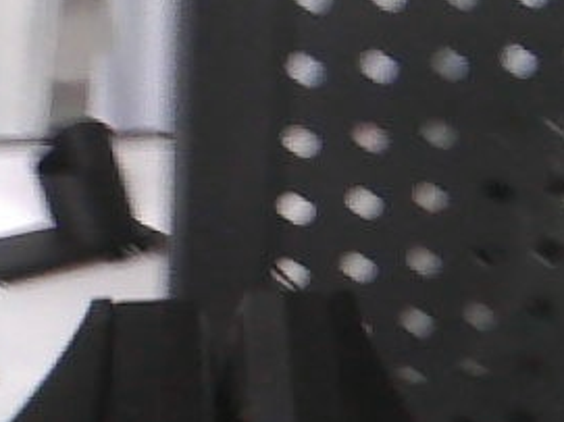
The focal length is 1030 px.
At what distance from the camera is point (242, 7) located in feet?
0.668

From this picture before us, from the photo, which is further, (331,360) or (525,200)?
(525,200)

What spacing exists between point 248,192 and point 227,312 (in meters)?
0.028

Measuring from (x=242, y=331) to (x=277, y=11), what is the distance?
11.3 centimetres

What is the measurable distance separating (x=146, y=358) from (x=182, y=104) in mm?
114

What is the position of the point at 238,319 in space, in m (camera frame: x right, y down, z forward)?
(-0.005, 0.011, 0.108)

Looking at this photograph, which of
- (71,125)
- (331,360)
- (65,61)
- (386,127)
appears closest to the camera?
(331,360)

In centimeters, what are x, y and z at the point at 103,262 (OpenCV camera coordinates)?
(-10.7, 3.1, 61.4)

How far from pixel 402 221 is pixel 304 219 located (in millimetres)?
23

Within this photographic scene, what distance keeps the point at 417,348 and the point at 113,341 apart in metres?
0.155

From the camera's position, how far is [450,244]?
24.0 cm

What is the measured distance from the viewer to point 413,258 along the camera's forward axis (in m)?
0.239

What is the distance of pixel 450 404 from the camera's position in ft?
0.847

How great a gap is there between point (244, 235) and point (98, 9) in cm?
48.8

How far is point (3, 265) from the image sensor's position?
1.921 ft

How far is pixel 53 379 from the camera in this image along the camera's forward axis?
0.310ft

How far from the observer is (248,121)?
0.214m

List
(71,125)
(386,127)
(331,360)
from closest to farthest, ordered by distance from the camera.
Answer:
1. (331,360)
2. (386,127)
3. (71,125)

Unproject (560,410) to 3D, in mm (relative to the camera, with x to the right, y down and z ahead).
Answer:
(69, 49, 268)

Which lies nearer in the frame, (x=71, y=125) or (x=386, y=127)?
(x=386, y=127)

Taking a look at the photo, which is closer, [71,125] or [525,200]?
[525,200]

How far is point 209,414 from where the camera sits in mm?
95

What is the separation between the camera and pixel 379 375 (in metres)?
0.099
